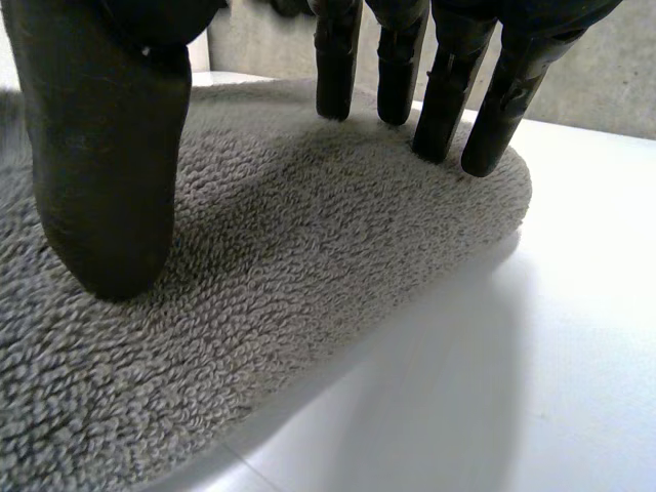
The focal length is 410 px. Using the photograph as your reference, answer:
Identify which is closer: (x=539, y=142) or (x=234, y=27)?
(x=539, y=142)

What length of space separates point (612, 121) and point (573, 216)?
287mm

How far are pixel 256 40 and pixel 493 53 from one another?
41.3 cm

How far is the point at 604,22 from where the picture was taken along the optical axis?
17.37 inches

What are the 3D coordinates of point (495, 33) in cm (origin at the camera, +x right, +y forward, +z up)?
(21.6, 50.5, 26.5)

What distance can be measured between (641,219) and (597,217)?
30mm

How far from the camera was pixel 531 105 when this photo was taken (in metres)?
0.512

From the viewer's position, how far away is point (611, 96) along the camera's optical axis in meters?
0.463

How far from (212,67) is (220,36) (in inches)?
2.36

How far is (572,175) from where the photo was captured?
34.5cm

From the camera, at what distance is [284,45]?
69.1 centimetres

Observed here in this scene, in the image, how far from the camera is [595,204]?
29.5 centimetres

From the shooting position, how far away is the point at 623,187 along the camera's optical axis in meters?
0.327

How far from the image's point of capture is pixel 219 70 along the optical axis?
794 millimetres

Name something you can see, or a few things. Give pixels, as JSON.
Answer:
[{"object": "towel", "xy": [309, 278]}]

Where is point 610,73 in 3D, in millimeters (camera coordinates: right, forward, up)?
(326, 455, 193)
